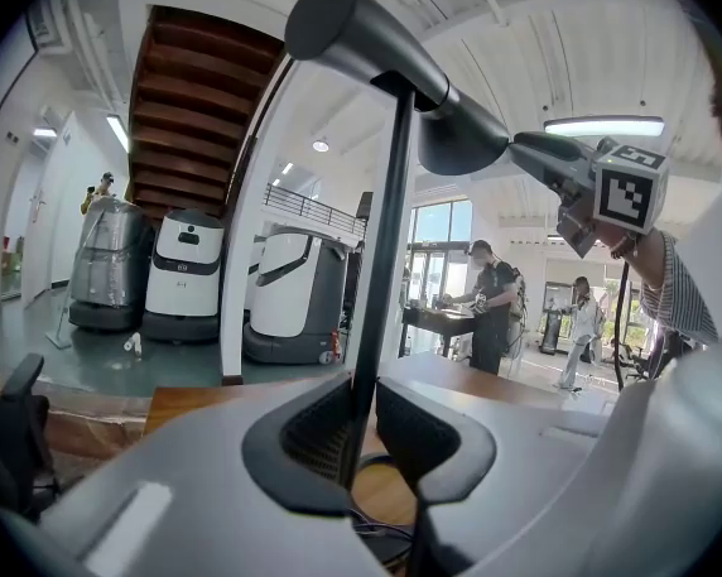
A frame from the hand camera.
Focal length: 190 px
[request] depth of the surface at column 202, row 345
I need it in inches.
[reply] 51.9 in
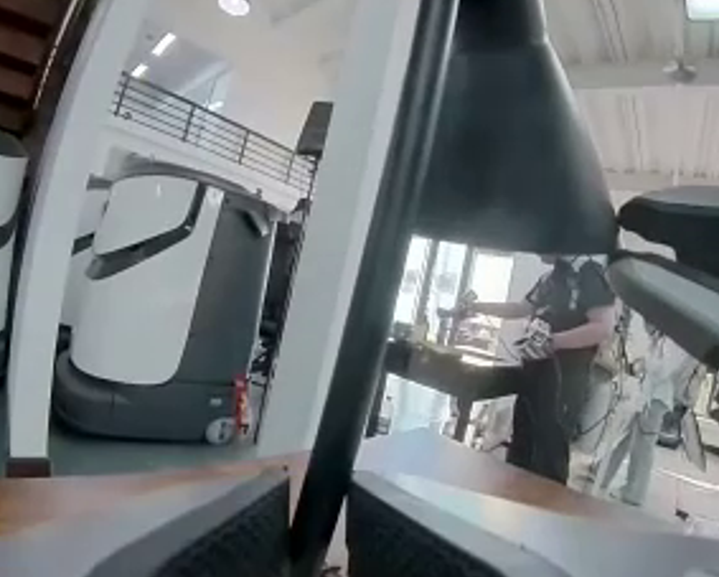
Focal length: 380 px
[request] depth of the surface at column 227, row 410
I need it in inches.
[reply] 57.1 in
